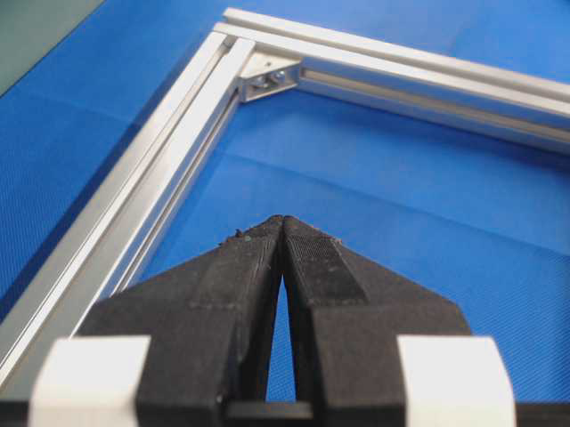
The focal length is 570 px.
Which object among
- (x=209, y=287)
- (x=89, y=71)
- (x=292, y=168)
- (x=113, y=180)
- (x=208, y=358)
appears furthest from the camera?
(x=89, y=71)

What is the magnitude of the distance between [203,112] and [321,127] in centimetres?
7.4

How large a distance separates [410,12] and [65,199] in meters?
0.296

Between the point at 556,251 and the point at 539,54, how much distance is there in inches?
7.24

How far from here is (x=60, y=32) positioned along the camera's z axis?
1.317ft

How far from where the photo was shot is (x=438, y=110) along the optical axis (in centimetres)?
34.7

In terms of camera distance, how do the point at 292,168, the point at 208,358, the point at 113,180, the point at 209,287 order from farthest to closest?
the point at 292,168 > the point at 113,180 > the point at 209,287 > the point at 208,358

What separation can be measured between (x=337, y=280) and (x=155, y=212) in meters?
0.201

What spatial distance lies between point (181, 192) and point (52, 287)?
0.084m

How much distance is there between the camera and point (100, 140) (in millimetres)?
333

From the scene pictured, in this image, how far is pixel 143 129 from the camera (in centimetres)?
31.5

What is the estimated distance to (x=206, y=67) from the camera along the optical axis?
1.180 ft

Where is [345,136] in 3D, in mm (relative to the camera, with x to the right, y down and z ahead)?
(43, -45, 344)

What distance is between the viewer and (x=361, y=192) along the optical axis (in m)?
0.314

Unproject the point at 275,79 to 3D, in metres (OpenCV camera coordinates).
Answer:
(0.000, -0.083, 0.360)

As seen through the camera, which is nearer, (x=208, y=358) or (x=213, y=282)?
(x=208, y=358)

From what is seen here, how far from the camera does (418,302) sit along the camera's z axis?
0.077 m

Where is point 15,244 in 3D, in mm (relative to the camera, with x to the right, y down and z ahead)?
(-130, 17, 283)

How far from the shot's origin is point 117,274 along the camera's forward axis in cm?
25.6

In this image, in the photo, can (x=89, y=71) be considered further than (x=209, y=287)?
Yes

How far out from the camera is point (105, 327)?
7.3 cm

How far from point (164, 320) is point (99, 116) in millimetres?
297

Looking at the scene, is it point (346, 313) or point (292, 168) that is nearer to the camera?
point (346, 313)
